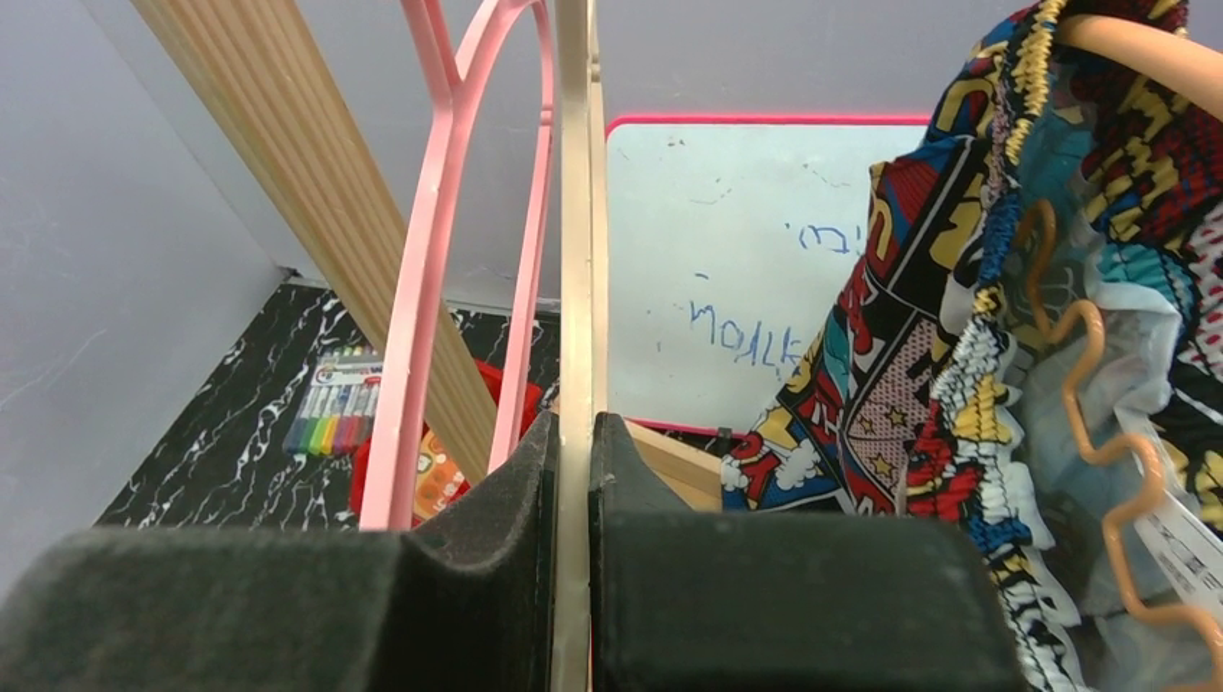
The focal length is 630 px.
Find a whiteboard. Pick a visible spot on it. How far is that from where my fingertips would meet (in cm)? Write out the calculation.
Where the fingertips would meet: at (579, 426), depth ≈ 14.9 cm
Whiteboard: at (721, 260), depth ≈ 57.7 cm
Ahead = object depth − fingertip depth = 57.7 − 14.9 = 42.8 cm
Right of the fingertips ≈ 10.8 cm
Down from the fingertips ≈ -10.3 cm
Distance = √(ahead² + right² + down²) = √(42.8² + 10.8² + (-10.3)²) = 45.3 cm
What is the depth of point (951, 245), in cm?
28.3
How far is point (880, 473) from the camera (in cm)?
39.9
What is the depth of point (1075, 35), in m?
0.182
